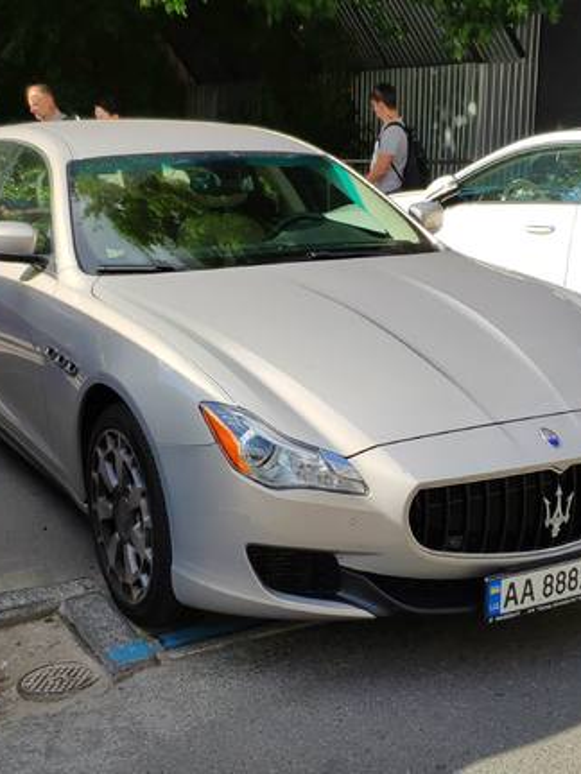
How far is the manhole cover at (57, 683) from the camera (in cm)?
355.1
